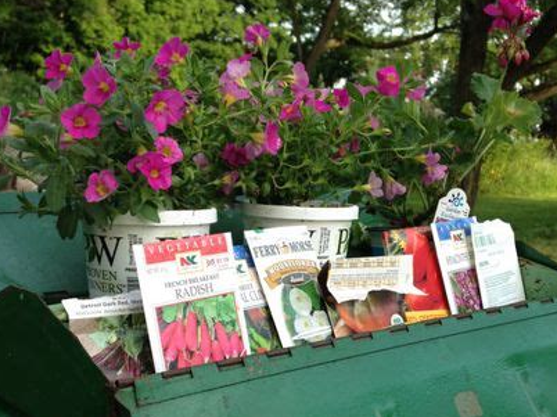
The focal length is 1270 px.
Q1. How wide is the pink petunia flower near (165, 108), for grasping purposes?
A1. 4 cm

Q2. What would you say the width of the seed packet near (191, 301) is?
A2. 8 cm

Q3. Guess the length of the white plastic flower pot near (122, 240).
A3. 12 cm

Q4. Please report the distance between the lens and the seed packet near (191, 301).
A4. 105 cm

